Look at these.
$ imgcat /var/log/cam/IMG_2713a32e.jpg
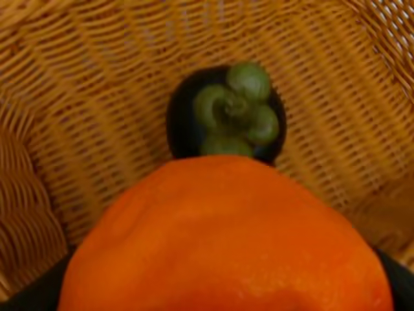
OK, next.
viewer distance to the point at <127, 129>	220 millimetres.
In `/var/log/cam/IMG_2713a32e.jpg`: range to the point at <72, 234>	199 millimetres.
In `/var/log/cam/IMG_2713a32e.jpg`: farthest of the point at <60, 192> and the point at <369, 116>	The point at <369, 116>.
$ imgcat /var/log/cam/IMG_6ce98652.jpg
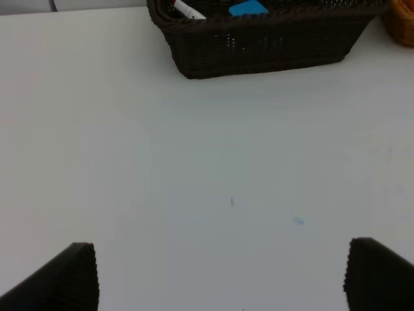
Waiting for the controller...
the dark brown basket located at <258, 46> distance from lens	475 millimetres.
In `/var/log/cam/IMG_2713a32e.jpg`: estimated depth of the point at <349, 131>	246 millimetres.
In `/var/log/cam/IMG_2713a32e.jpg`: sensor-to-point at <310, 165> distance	235 millimetres.
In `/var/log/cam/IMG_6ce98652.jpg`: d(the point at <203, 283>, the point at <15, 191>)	212 millimetres.
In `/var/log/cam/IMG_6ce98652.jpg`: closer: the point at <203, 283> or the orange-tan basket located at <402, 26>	The point at <203, 283>.
